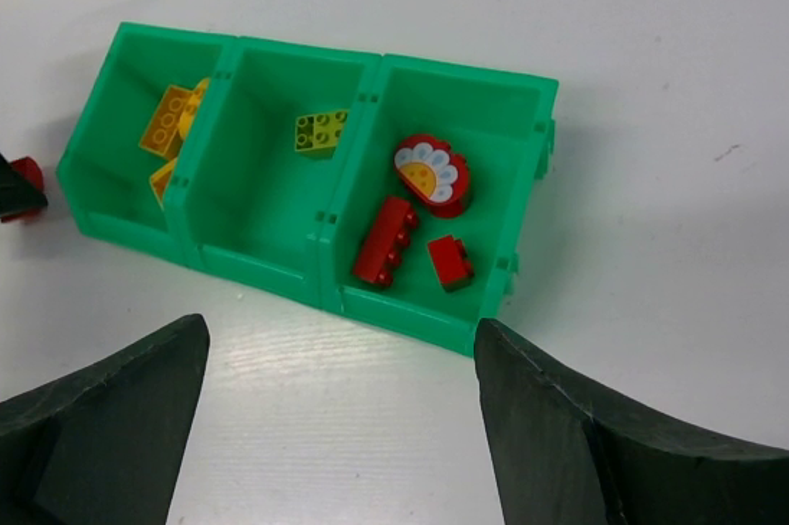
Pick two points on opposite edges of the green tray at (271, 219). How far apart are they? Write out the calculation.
Physical size ≈ 17.8 cm
Edges: (266, 289), (341, 51)
Size in pixels = √((341 − 266)² + (289 − 51)²) = 250 px
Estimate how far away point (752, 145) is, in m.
0.379
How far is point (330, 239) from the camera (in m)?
0.363
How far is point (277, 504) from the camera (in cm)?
41.2
